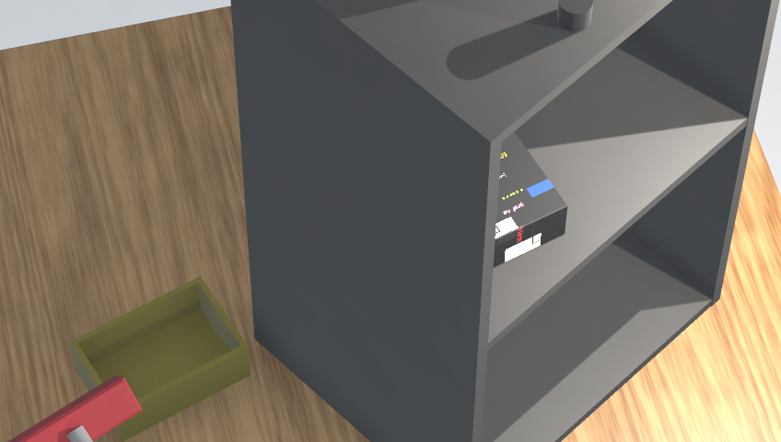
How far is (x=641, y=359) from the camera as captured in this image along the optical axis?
7.043 ft

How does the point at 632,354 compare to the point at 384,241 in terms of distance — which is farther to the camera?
the point at 632,354

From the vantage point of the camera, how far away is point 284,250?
2005 mm

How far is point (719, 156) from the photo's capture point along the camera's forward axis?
203.3 cm

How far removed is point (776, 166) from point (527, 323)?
4.039ft

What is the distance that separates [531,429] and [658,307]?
0.154m

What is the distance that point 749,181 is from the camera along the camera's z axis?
2.255 meters

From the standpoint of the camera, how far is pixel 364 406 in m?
2.080

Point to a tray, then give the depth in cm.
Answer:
[165,354], 215.6 cm

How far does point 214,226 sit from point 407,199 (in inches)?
18.27

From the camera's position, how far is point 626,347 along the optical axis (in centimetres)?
215.3

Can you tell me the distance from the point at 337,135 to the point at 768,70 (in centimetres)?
168.6

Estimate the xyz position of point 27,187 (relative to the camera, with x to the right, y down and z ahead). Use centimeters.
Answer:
(-30.2, -2.8, 224.8)

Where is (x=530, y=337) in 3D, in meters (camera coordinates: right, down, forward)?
(0.112, 0.093, 2.158)

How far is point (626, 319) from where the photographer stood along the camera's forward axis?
2168 mm

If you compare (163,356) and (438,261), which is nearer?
(438,261)

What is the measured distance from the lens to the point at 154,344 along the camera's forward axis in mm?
2160

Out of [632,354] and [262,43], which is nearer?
[262,43]
